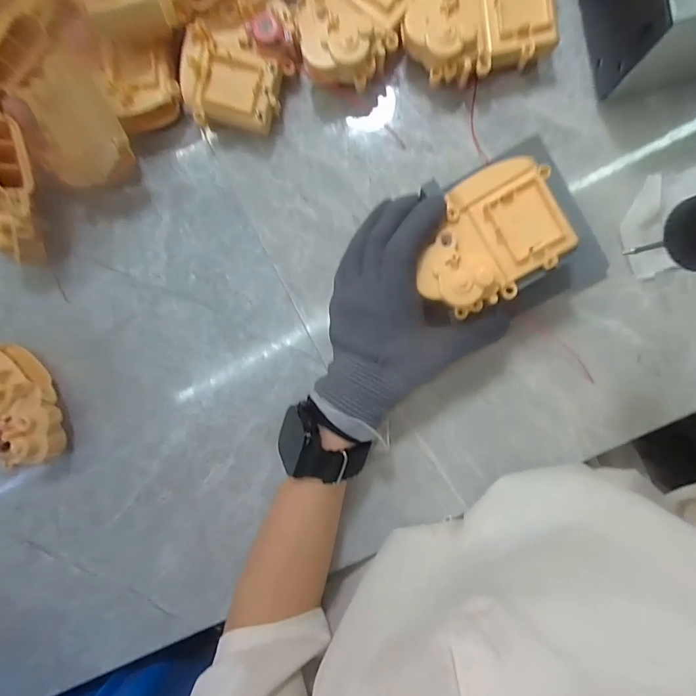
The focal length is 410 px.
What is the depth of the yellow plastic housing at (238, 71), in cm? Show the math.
Opposite edges: (238, 27), (238, 129)
Actual size ≈ 7.7 cm
Apparent size = 129 − 27 = 102 px
Depth = focal length × actual size / apparent size = 410 × 7.7 / 102 = 31.0 cm
